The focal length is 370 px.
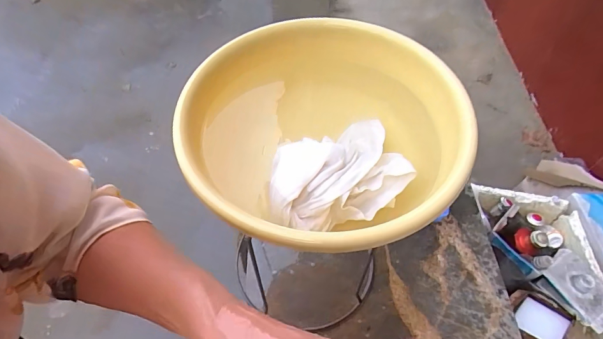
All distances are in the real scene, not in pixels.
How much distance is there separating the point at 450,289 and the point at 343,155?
1.976 ft

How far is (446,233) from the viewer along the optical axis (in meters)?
0.99

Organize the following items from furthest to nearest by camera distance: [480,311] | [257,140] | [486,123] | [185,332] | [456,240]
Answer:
[486,123], [456,240], [480,311], [257,140], [185,332]

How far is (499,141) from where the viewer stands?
5.681 feet

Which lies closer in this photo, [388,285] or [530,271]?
[388,285]

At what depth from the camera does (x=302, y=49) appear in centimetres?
59.3

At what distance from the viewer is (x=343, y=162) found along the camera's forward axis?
19.02 inches

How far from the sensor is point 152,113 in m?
1.62

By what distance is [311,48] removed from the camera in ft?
1.93

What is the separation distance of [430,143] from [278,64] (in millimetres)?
279

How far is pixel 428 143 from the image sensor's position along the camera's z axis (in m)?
0.57

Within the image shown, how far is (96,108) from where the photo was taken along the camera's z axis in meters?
1.73

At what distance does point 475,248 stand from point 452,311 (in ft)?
0.62

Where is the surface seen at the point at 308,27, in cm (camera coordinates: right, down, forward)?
(1.0, -21.9, 56.7)

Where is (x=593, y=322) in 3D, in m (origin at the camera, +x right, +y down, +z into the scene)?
(0.749, 0.391, 0.940)

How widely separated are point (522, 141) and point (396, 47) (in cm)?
147.9

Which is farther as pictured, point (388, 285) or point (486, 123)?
point (486, 123)

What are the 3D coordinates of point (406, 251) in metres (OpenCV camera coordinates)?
(0.270, 0.210, 0.940)

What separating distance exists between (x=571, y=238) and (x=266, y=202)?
46.92 inches

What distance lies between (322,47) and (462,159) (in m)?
0.29

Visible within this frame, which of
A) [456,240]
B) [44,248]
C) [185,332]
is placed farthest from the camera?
[456,240]

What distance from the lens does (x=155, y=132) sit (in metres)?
1.60

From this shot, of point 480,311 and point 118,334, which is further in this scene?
point 118,334
